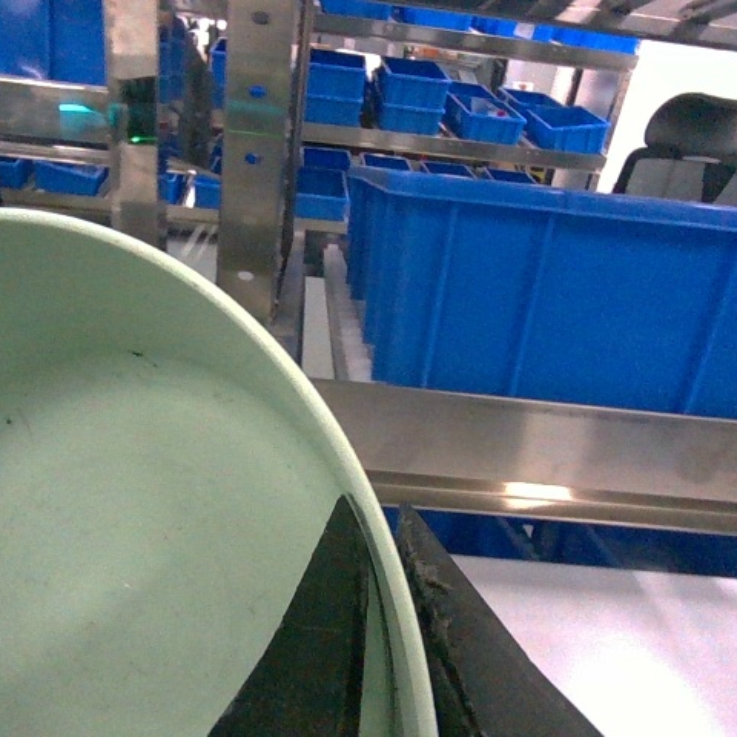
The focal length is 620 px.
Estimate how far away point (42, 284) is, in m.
0.094
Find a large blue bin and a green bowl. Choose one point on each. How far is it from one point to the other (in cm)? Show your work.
Large blue bin: at (567, 294), depth ≈ 43.4 cm
Green bowl: at (46, 508), depth ≈ 11.9 cm
Difference in the image plane ≈ 24.4 cm
Depth difference = 43.4 - 11.9 = 31.5 cm
Straight-line distance = √(difference in the image plane² + depth difference²) = √(24.4² + 31.5²) = 39.8 cm
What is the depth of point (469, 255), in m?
0.426
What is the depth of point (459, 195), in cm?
41.1
